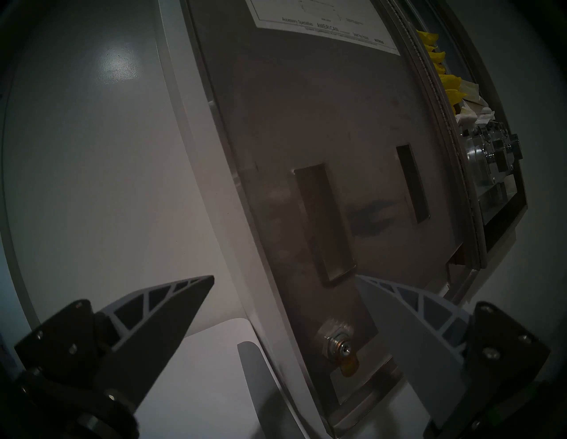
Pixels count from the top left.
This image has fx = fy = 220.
**Question:** Which is nearer to the camera, would you say: the surface at (251, 29) or the surface at (198, 375)?
**Answer:** The surface at (251, 29)

**Question:** distance camera the key lock located at (338, 348)
**Answer:** 14.4cm

**Question:** Has the surface at (369, 213) got more than 10cm of space between it and the camera? (Y/N)
**Answer:** Y

**Question:** How far does the surface at (438, 259) lie from the point of view of this shot?
**Answer:** 22.5cm

**Question:** How far does the surface at (449, 80) lie from the point of view of this shot?
**Answer:** 27.0cm

**Question:** depth from camera for the surface at (348, 366)
**Answer:** 14.1cm

**Question:** Looking at this photo, what's the depth of the surface at (78, 298)?
**Answer:** 35.2cm

